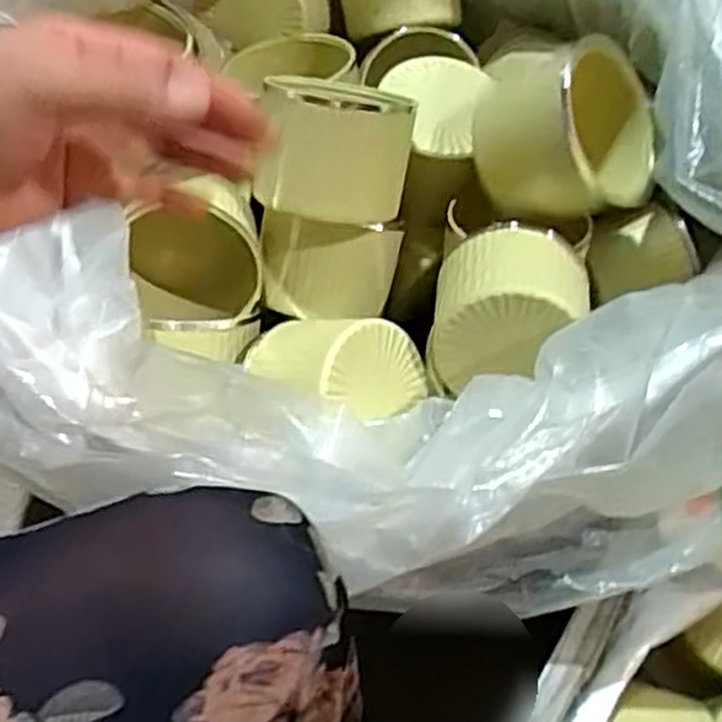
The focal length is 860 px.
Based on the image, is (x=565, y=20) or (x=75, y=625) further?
(x=565, y=20)

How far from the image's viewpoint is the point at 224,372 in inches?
18.40

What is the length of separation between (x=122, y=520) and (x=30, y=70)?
0.176 metres

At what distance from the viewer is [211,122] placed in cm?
37.2

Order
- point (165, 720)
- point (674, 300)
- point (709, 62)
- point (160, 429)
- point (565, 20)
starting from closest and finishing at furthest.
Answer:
point (165, 720)
point (160, 429)
point (674, 300)
point (709, 62)
point (565, 20)

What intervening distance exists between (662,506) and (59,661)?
32.9 cm

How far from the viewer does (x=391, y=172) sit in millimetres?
561

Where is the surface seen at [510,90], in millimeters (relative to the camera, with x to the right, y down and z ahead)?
(105, -191, 601)

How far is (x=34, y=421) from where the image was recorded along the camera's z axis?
1.415 ft

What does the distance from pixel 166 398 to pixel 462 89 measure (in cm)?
37.5

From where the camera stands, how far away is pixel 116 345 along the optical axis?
0.433 m

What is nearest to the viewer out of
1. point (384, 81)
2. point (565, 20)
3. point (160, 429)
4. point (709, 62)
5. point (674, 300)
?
point (160, 429)

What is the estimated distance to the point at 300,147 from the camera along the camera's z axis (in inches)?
21.75

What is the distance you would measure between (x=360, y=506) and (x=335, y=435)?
74mm

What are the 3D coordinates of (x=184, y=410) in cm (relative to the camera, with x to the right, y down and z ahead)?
(-9.3, 2.6, 45.6)

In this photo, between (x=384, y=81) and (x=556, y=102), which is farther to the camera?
(x=384, y=81)

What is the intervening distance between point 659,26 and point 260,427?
41.8 cm

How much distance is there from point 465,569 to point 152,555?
222 millimetres

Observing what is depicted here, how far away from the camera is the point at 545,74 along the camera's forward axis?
0.572m

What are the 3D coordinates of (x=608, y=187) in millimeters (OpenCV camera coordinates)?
(171, -120, 588)

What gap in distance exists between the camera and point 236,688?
1.065ft

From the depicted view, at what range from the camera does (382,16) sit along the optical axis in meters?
0.718

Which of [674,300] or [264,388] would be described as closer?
[264,388]
